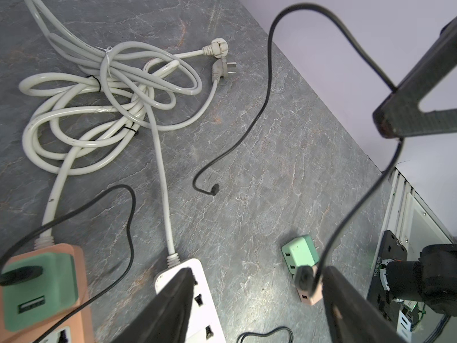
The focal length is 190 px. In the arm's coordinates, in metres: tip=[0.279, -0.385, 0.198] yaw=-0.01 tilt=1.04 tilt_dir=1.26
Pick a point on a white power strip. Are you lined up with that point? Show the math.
White power strip: at (205, 331)
Going straight down, the gripper lands at: (189, 279)
Gap right in the picture ≈ 0.017 m
Gap up in the picture ≈ -0.045 m
Picture right, in the arm's axes = (cos(yaw), sin(yaw)) = (cos(-0.01), sin(-0.01)) = (1.000, -0.010)
Picture up, in the arm's axes = (-sin(yaw), cos(yaw)) = (0.010, 1.000)
Move = gap right × picture right + gap up × picture up = 0.017 × (1.000, -0.010) + (-0.045) × (0.010, 1.000) = (0.017, -0.045) m
Target = tip + move = (0.279, -0.385) + (0.017, -0.045) = (0.296, -0.430) m
Distance to move = √(0.017² + (-0.045)²) = 0.048 m
Lined up (within 0.02 m)? 0.048 ≥ 0.02, so no
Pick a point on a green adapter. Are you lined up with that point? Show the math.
Green adapter: at (298, 250)
Going straight down, the gripper lands at: (189, 279)
Gap right in the picture ≈ 0.149 m
Gap up in the picture ≈ 0.035 m
Picture right, in the arm's axes = (cos(yaw), sin(yaw)) = (cos(-0.01), sin(-0.01)) = (1.000, -0.010)
Picture up, in the arm's axes = (-sin(yaw), cos(yaw)) = (0.010, 1.000)
Move = gap right × picture right + gap up × picture up = 0.149 × (1.000, -0.010) + 0.035 × (0.010, 1.000) = (0.149, 0.034) m
Target = tip + move = (0.279, -0.385) + (0.149, 0.034) = (0.428, -0.351) m
Distance to move = √(0.149² + 0.034²) = 0.153 m
Lined up (within 0.02 m)? 0.153 ≥ 0.02, so no
